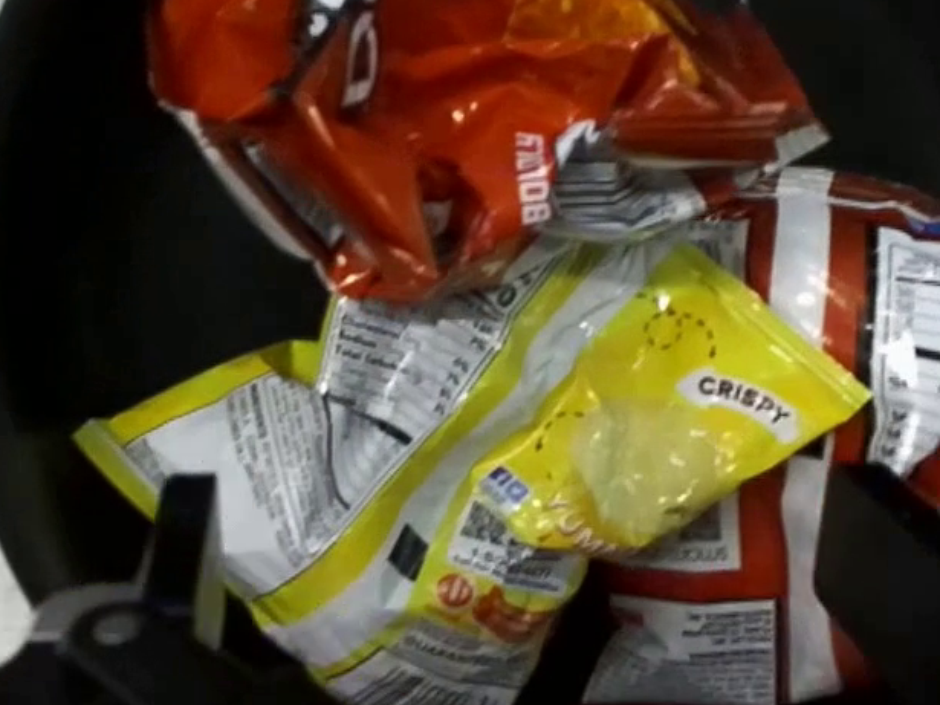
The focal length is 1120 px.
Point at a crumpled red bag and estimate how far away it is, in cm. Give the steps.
Pixel: (454, 78)
Endpoints: (192, 135), (781, 60)
Size in the image = sqrt((781 - 192)**2 + (135 - 60)**2) = 594 px
Physical size ~ 11.9 cm
Distance = focal length * physical size / size in the image = 1120 * 11.9 / 594 = 22.4 cm
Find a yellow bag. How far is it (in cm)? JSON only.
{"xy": [547, 461], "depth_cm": 24.8}
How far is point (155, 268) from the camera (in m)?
0.28
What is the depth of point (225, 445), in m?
0.25
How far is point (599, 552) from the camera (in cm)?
24.8
